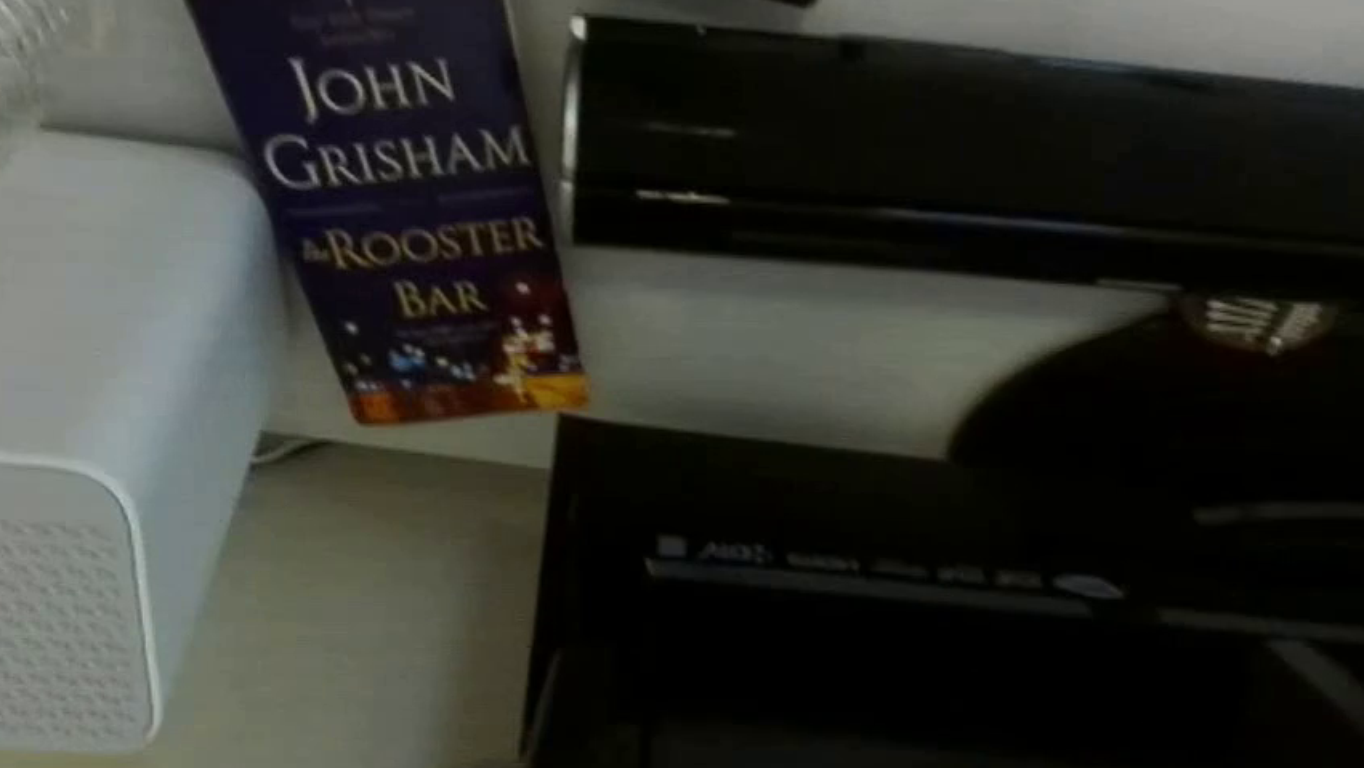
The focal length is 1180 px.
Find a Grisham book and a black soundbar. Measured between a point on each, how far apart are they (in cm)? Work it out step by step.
Grisham book: pixel (361, 45), depth ≈ 39.6 cm
Black soundbar: pixel (895, 153), depth ≈ 39.5 cm
Difference across the image ≈ 18.3 cm
Depth difference = 39.6 - 39.5 = 0.1 cm
Total distance = √(difference across the image² + depth difference²) = √(18.3² + 0.1²) = 18.3 cm
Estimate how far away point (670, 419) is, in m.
0.55
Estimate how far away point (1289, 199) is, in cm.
41.1
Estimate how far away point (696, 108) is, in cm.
38.6
